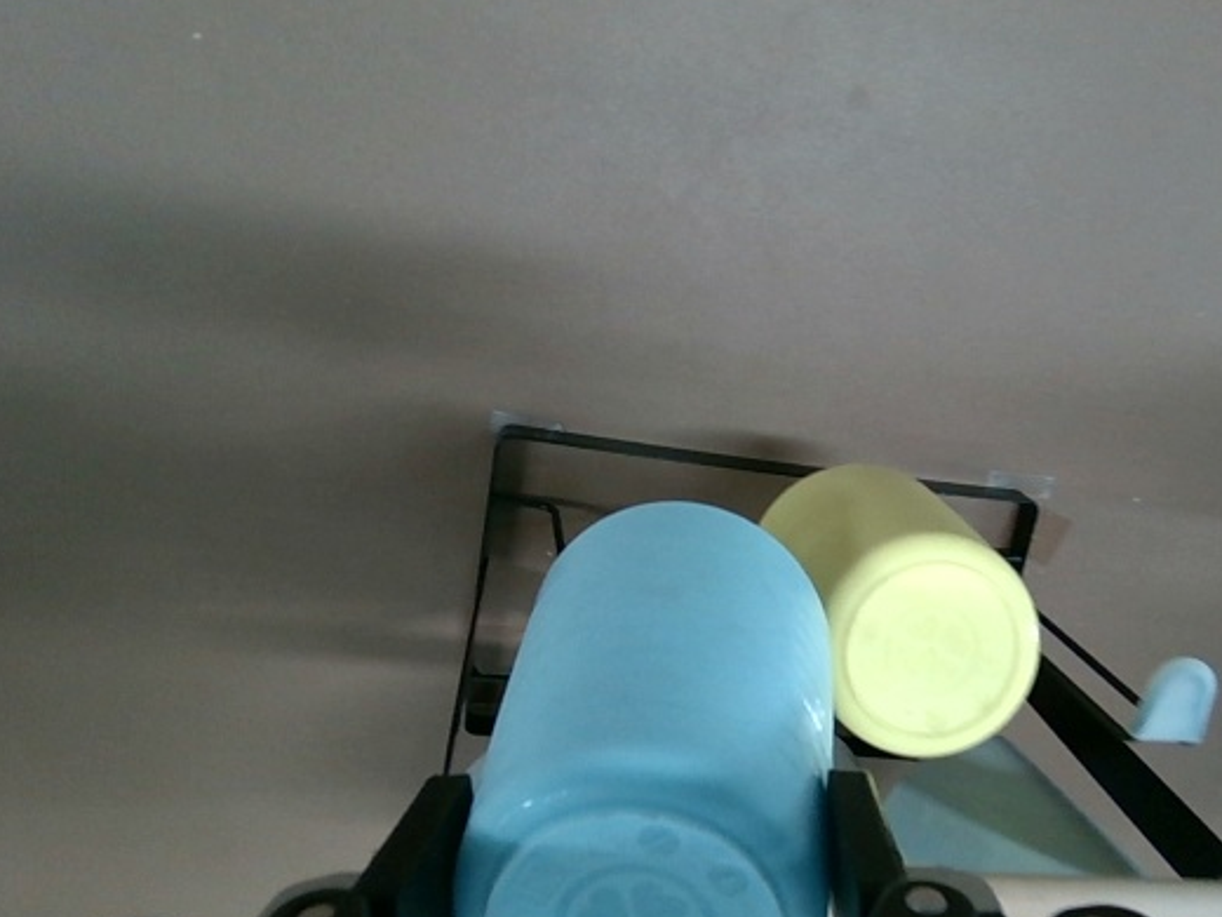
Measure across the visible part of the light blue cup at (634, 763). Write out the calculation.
Actual size ≈ 5.4 cm
Opposite edges: (486, 759), (826, 769)
Apparent size = √((826 - 486)² + (769 - 759)²) = 340 px
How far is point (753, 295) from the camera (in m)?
0.352
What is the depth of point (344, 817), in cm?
39.4
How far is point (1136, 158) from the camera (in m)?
0.360
